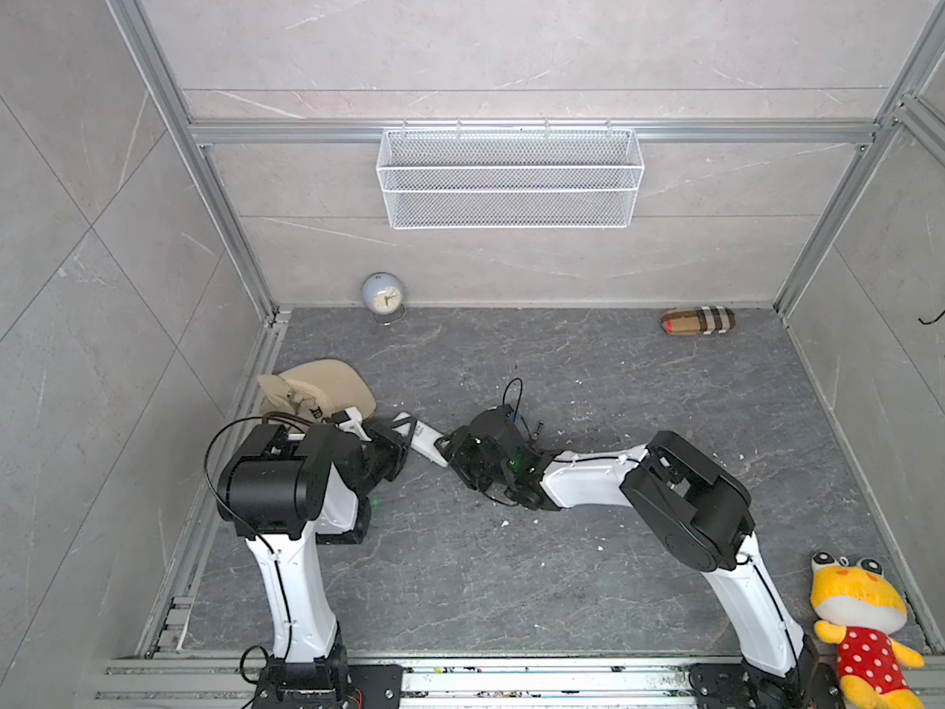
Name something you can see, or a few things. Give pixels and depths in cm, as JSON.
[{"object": "yellow plush toy", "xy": [859, 609], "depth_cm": 76.6}, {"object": "small grey desk clock", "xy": [382, 293], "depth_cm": 116.1}, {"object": "white wire mesh basket", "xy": [420, 188], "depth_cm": 95.3}, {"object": "aluminium front rail", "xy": [129, 692], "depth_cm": 76.3}]
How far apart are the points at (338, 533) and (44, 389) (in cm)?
40.3
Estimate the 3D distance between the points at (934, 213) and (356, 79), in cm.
94.4
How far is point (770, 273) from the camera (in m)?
1.21
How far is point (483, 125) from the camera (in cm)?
91.5
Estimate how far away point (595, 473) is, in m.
0.65
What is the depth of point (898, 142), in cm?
92.7
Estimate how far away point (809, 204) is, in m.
1.06
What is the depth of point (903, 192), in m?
0.92
